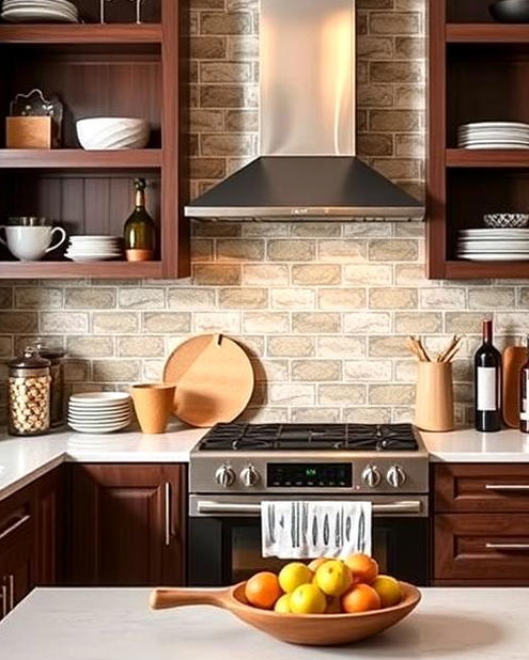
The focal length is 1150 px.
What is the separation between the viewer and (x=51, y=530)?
3570mm

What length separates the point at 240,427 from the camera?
163 inches

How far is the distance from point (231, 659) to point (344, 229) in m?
2.68

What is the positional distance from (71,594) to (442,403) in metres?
2.13

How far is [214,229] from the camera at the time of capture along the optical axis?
4.31 m

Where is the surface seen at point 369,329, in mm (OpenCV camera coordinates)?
(390, -2, 4283)

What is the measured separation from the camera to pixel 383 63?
4.22m

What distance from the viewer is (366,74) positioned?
422cm

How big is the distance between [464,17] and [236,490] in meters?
1.93

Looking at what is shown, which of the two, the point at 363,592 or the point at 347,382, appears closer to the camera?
the point at 363,592

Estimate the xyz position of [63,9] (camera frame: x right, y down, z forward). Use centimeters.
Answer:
(-71, -113, 402)

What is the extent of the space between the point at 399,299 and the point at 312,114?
77 centimetres

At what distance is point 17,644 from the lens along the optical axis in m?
1.88

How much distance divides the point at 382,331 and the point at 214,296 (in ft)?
2.10

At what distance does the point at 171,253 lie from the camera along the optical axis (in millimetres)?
4034

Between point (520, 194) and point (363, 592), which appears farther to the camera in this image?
point (520, 194)

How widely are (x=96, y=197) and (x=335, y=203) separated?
3.30ft

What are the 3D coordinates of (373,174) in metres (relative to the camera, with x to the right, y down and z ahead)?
(0.37, -0.53, 3.90)

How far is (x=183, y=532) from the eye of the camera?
12.1 ft

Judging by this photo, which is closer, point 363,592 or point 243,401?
point 363,592

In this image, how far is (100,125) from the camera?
4.02 meters
